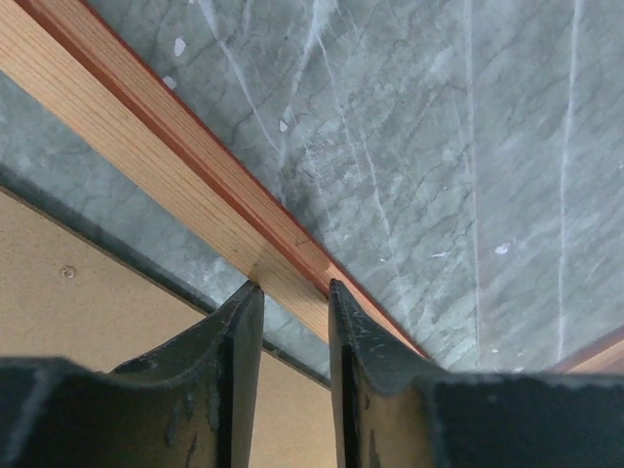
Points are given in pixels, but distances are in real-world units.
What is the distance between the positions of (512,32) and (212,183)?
104 millimetres

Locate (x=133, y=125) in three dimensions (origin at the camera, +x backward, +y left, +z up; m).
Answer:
(-0.110, 0.047, 0.029)

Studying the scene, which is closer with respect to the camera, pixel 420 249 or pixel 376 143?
pixel 376 143

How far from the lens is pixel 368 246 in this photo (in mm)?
165

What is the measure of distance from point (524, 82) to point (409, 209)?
0.057m

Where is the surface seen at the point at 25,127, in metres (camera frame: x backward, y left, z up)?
(-0.118, 0.081, 0.030)

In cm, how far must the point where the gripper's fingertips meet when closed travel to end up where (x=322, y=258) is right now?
1.6

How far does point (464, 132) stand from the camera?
0.146m

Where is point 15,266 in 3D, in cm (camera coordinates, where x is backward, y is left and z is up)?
(-13.7, 9.7, -1.1)

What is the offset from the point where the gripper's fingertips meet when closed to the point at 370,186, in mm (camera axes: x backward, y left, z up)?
(-2, -27, 35)

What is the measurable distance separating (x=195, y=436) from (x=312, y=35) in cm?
10.6

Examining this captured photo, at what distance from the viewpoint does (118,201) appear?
0.136 metres

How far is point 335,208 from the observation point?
15.3 cm

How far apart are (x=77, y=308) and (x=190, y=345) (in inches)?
3.46

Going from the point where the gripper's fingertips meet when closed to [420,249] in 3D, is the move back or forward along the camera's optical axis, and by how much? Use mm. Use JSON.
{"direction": "forward", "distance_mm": 22}

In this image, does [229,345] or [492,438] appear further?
[229,345]

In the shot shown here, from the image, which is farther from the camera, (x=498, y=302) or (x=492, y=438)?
(x=498, y=302)

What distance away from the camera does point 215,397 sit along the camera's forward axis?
73 mm

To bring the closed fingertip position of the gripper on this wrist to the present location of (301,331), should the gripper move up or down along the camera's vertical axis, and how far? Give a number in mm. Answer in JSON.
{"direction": "down", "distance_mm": 25}

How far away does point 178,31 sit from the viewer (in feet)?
0.371

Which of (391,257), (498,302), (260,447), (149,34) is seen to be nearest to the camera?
(149,34)

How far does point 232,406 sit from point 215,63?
90mm

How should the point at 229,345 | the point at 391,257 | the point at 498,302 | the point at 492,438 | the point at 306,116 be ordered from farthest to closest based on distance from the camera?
1. the point at 498,302
2. the point at 391,257
3. the point at 306,116
4. the point at 229,345
5. the point at 492,438

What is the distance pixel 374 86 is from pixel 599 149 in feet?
0.319

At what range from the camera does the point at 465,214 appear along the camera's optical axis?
166 millimetres

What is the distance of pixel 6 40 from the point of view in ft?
0.315

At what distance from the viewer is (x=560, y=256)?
0.190 meters
